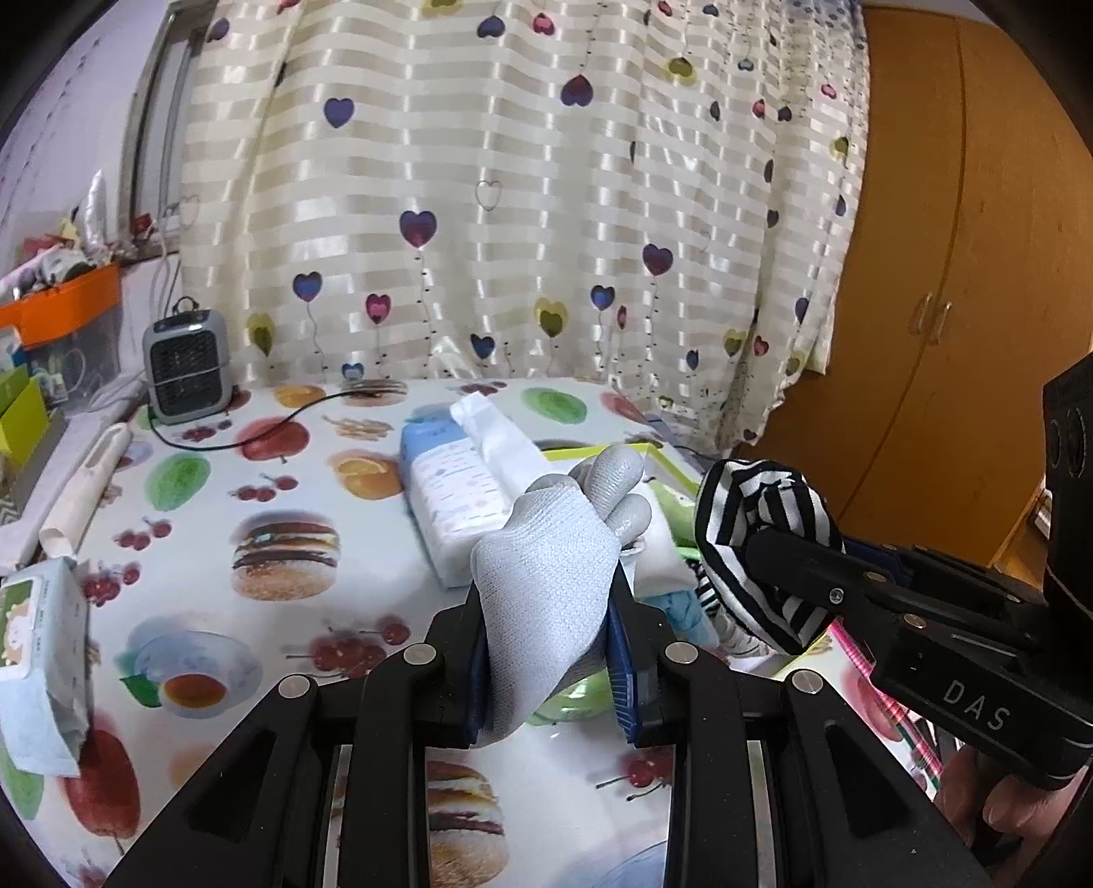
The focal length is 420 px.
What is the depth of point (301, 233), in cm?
46.7
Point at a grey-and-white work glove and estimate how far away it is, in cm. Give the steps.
Location: (544, 572)
Edge pixels: (470, 566), (605, 611)
Apparent size = sqrt((605 - 470)^2 + (611 - 566)^2) = 142 px
Actual size: about 3.3 cm
Distance from the camera = focal length * actual size / apparent size = 420 * 3.3 / 142 = 9.8 cm
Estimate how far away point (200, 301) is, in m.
0.414
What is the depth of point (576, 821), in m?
0.167
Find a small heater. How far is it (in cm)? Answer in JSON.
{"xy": [199, 331], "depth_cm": 34.6}
